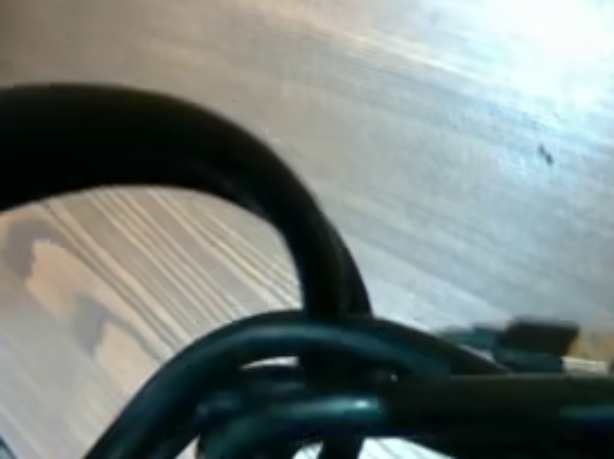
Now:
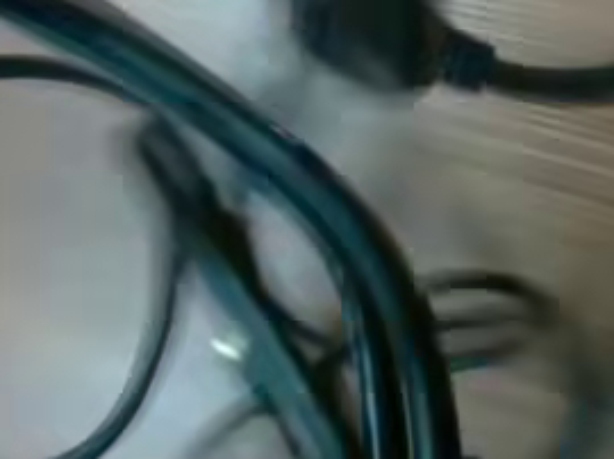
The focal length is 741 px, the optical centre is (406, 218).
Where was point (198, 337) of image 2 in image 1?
hidden
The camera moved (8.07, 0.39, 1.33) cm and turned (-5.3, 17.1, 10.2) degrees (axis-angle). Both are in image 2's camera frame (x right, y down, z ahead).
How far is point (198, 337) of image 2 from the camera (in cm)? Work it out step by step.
Match in image 1: hidden, so can't triangulate
Depth ≈ 28.9 cm
